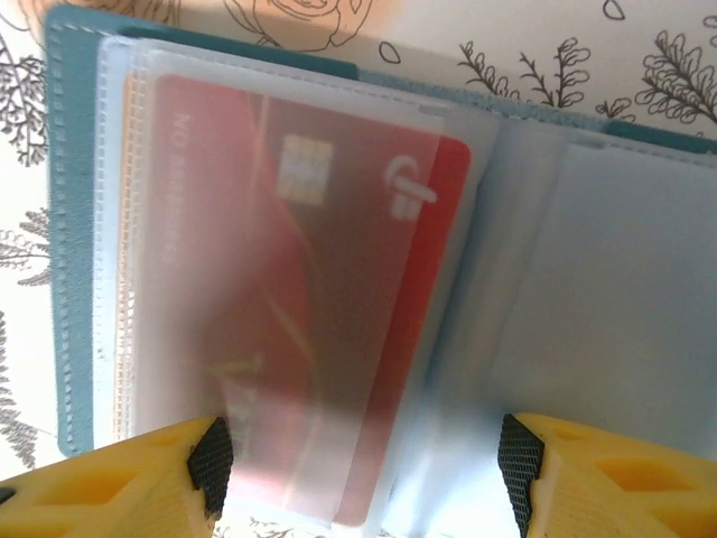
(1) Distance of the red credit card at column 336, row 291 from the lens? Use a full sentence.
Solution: The z-distance from the camera to the red credit card at column 336, row 291 is 8.3 centimeters.
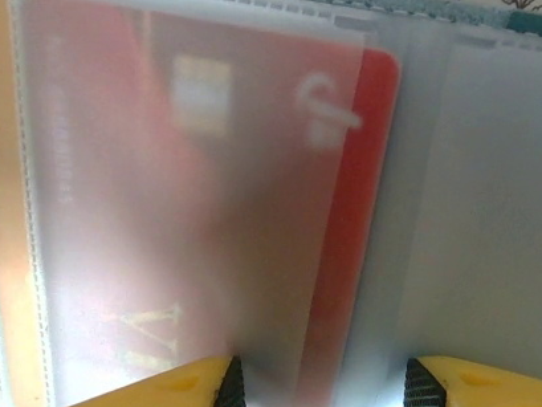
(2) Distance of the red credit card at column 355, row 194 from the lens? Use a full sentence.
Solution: The z-distance from the camera to the red credit card at column 355, row 194 is 7.4 centimeters.
